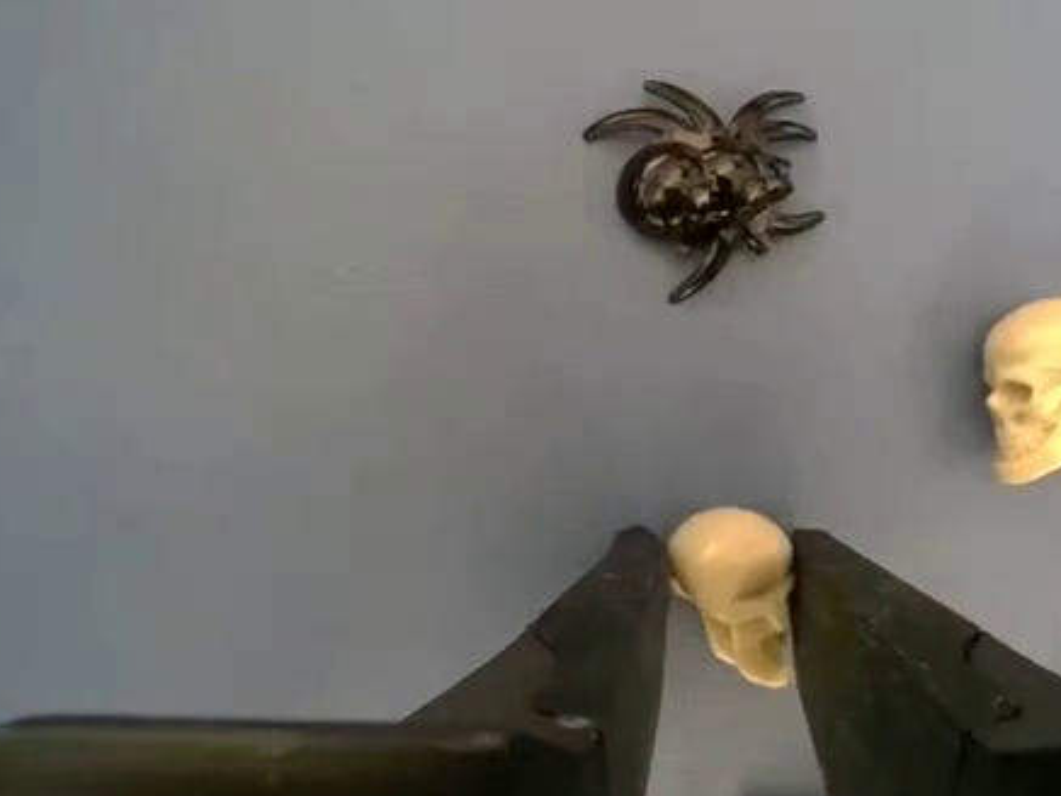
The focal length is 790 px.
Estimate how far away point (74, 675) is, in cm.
10.1
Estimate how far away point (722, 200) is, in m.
0.102
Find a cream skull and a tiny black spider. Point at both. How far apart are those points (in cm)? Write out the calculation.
Cream skull: pixel (1054, 343), depth ≈ 9.9 cm
Tiny black spider: pixel (705, 185), depth ≈ 10.1 cm
Offset across the image ≈ 4.9 cm
Depth offset = 10.1 - 9.9 = 0.2 cm
Distance = sqrt(offset across the image^2 + depth offset^2) = sqrt(4.9^2 + 0.2^2) = 4.9 cm
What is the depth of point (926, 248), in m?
0.108
